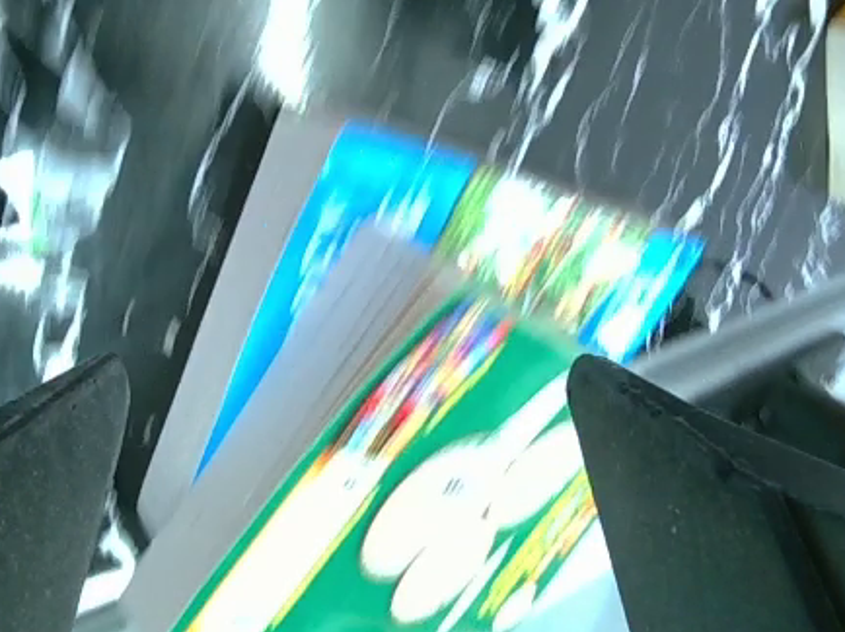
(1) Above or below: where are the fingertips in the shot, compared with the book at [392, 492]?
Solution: above
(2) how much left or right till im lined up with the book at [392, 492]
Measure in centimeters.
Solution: right 1.0
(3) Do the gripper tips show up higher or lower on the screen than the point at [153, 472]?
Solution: higher
